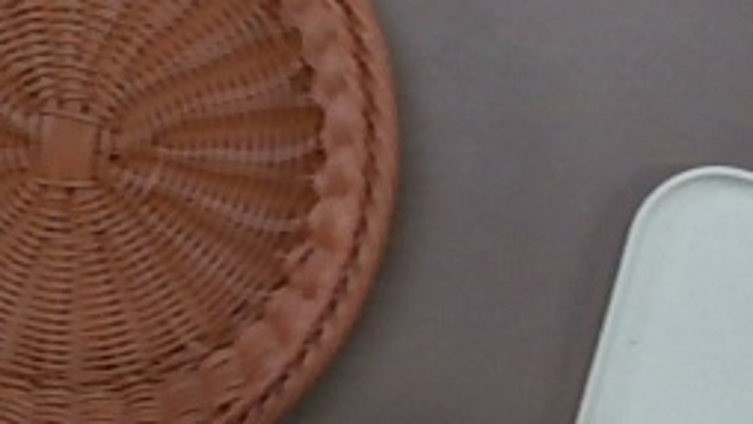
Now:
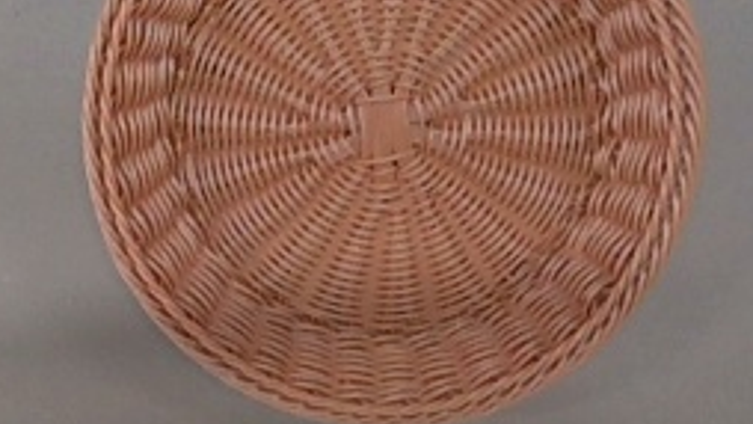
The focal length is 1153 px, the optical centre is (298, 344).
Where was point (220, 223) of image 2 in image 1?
out of view
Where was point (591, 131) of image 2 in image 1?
[290, 227]
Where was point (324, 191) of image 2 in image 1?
out of view
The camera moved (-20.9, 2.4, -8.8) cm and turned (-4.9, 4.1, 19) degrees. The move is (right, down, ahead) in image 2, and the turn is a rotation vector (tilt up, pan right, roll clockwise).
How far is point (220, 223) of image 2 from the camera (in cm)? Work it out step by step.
Match in image 1: out of view, so can't triangulate
Estimated depth ~ 60.1 cm
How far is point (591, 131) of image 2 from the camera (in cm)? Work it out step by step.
Match in image 1: (290, 227)
Lens distortion: small
Without the rotation = (290, 227) rotated by (4.9, -4.1, -19) degrees = (153, 150)
Parallax in x = 153 - 591 = -438 px
Pixels from centre = 153 - 298 = -145 px
Depth = (focal length * move right - pixels from centre * move ahead) / parallax = (1153 * (-20.9) - (-145) * (-8.8)) / (-438) = (-24097.7 - 1276) / (-438) = -25373.7 / (-438) = 57.9 cm
